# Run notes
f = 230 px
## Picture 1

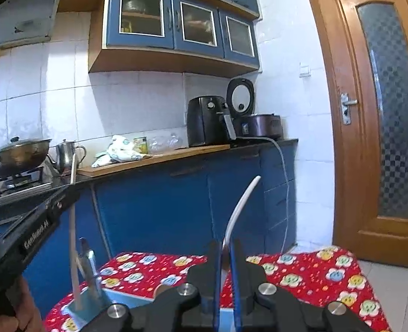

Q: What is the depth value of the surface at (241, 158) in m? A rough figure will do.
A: 1.10
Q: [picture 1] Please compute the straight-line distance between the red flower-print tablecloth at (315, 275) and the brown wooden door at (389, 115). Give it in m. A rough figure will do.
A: 1.09
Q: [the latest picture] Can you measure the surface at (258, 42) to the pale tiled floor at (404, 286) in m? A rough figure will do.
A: 1.88
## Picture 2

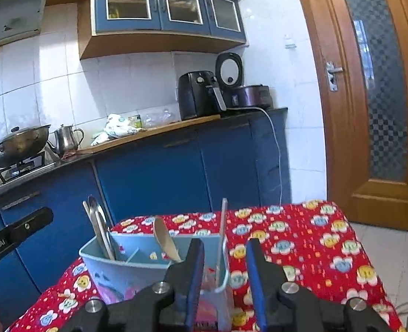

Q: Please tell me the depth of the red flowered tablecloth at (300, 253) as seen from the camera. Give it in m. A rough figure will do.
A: 0.33
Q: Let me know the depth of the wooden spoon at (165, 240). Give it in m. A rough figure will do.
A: 0.26
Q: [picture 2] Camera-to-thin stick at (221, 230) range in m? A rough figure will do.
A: 0.25
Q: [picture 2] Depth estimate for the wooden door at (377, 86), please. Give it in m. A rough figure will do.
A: 0.94
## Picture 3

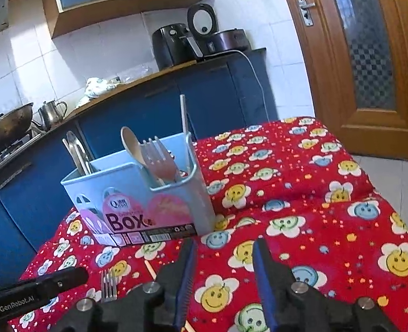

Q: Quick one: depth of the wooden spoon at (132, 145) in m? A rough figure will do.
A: 0.28
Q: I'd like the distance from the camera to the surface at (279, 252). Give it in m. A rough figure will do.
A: 0.19
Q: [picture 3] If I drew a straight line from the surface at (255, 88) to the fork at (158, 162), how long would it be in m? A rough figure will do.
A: 1.30
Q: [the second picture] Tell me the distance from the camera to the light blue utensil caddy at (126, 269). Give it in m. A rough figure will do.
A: 0.22
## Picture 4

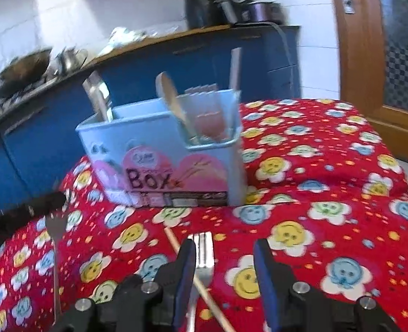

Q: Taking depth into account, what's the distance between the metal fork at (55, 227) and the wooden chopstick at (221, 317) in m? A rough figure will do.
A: 0.16
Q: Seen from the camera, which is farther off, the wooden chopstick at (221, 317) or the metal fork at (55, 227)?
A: metal fork
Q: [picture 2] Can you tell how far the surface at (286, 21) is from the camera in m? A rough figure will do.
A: 1.23
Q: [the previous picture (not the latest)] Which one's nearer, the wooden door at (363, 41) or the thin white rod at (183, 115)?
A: thin white rod
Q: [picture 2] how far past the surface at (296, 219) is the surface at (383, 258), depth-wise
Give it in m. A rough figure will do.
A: 0.43
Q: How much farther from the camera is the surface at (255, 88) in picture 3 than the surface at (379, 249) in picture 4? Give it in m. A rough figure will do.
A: 1.22
